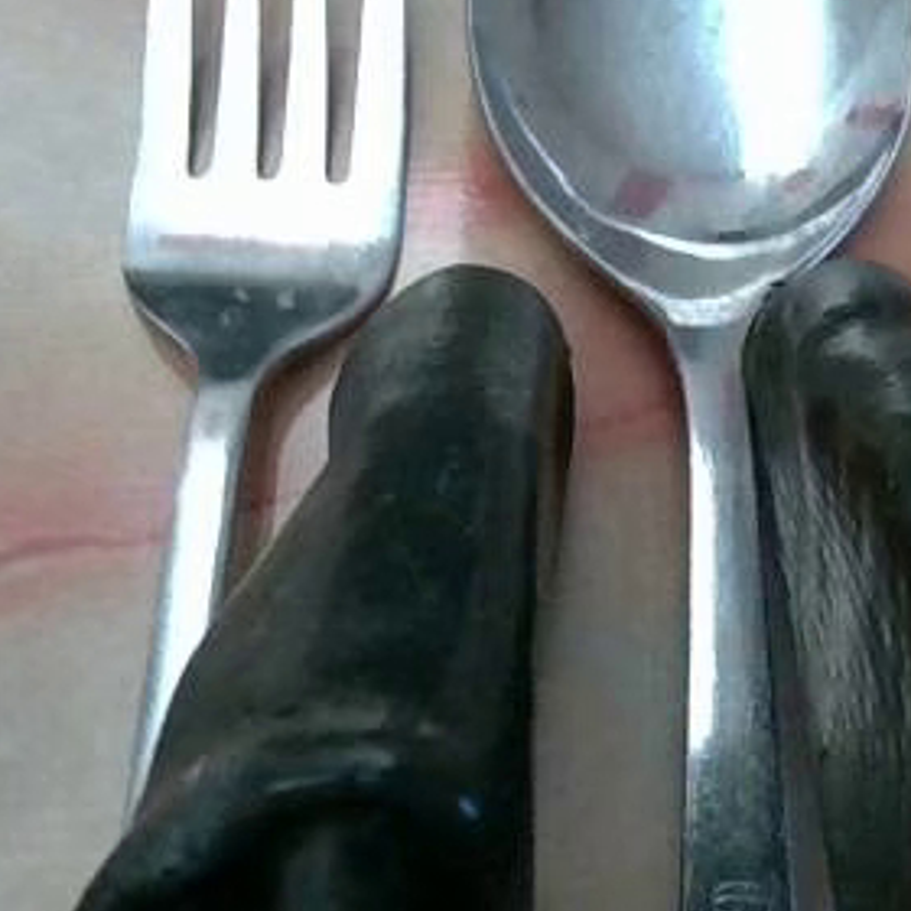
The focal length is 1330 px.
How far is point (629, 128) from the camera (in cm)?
12.3
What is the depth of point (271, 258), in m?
0.11
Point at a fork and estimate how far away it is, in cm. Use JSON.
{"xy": [248, 265], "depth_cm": 10.9}
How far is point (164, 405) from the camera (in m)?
0.11
